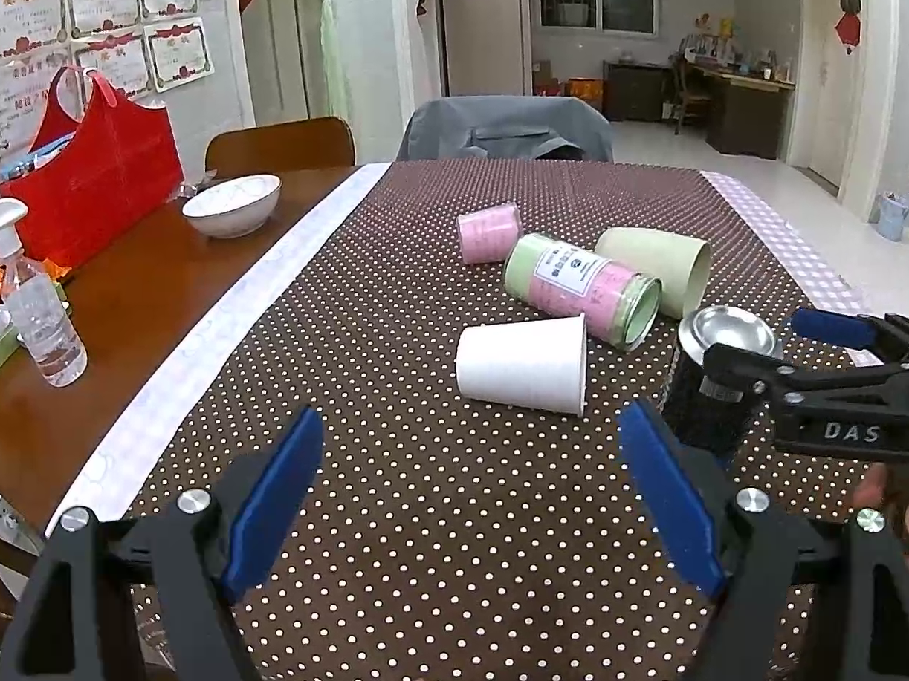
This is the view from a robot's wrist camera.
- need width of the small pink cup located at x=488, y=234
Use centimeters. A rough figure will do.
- 7 cm.
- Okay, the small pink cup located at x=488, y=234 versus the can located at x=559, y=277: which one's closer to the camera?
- The can.
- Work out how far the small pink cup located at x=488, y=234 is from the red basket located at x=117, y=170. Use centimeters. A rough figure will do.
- 74 cm.
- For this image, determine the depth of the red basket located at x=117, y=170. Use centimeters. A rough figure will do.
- 67 cm.
